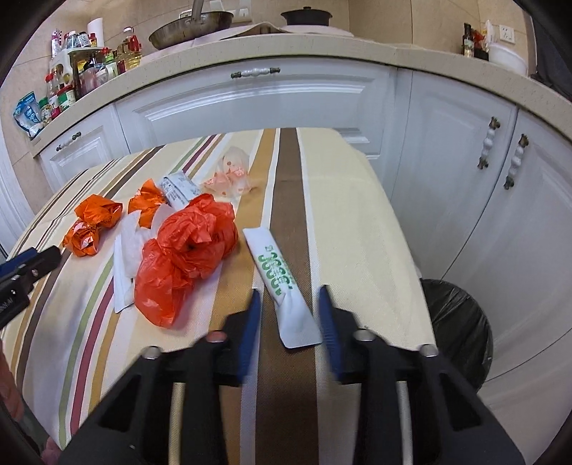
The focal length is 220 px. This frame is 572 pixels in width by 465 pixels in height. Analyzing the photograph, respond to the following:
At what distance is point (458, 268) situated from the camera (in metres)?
0.445

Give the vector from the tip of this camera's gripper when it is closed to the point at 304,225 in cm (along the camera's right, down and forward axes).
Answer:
(1.2, -4.8, 4.7)

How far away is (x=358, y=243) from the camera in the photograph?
6.30 inches

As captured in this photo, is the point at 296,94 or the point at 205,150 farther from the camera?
the point at 296,94

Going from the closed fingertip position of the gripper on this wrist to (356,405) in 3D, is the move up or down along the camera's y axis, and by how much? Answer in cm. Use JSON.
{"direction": "down", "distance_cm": 4.5}

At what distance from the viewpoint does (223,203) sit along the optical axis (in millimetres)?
134

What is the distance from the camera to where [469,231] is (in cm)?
39.2

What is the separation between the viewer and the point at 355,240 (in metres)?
0.162

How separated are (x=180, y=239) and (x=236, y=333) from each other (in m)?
0.056

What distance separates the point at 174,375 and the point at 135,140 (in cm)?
64.5

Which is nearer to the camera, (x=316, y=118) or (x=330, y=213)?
(x=330, y=213)

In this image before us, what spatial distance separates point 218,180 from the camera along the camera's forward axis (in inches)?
8.11

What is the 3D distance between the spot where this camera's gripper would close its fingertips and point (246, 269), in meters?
0.040

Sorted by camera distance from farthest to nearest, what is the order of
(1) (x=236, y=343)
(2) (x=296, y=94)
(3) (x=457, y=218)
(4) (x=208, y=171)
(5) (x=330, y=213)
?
(2) (x=296, y=94) > (3) (x=457, y=218) > (4) (x=208, y=171) > (5) (x=330, y=213) > (1) (x=236, y=343)

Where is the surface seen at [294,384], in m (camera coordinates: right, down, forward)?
(0.002, 0.072, 0.094)

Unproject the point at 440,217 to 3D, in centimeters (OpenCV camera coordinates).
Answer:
(40.9, -6.2, 49.0)

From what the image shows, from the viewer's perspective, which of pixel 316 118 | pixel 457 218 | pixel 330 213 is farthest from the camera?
pixel 316 118

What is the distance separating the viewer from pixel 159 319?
0.100 metres

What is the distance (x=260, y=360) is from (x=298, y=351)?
2.1 centimetres

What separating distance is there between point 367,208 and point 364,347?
145 mm

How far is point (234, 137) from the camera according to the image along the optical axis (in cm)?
36.1

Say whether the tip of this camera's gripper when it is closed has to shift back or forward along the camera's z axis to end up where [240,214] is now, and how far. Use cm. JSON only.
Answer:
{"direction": "forward", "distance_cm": 6.3}

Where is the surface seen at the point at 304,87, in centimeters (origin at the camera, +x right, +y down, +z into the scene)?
(4.1, -39.9, 47.1)

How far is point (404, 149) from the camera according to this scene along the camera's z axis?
57.3 cm

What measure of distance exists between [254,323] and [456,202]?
551 mm

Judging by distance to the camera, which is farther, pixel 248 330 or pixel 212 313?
pixel 212 313

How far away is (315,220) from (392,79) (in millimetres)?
620
